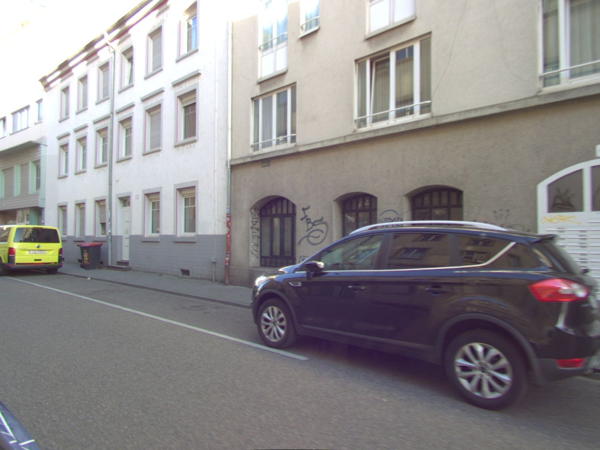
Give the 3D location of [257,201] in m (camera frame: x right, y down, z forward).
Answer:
(-1.14, -0.63, 10.08)

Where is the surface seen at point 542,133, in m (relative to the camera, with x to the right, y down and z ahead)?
(3.71, -1.37, 5.80)

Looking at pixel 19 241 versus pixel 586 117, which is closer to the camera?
pixel 586 117

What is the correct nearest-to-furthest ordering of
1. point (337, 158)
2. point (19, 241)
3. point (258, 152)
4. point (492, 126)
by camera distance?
point (492, 126) → point (337, 158) → point (258, 152) → point (19, 241)

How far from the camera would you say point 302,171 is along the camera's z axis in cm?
904

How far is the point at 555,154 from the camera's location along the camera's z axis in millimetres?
5702

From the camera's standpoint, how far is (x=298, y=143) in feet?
30.0

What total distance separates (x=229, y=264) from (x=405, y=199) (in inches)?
219

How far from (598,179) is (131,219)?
1419 centimetres

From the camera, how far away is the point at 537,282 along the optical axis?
3165 mm

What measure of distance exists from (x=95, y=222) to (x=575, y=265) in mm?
17812

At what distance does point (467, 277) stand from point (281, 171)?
6548 millimetres

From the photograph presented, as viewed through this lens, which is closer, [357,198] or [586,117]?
[586,117]

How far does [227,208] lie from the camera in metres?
10.7

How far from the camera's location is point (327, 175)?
854 centimetres

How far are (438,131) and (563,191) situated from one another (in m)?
2.22

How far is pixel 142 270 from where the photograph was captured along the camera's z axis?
1384cm

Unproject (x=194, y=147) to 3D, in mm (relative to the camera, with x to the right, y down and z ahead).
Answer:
(-3382, -2437, 11973)

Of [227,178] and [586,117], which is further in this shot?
[227,178]

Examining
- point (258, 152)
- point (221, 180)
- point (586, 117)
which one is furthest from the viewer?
point (221, 180)

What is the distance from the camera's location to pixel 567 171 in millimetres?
5628

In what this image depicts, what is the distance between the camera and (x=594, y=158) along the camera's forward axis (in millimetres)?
5435

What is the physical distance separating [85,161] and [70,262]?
4.98 metres
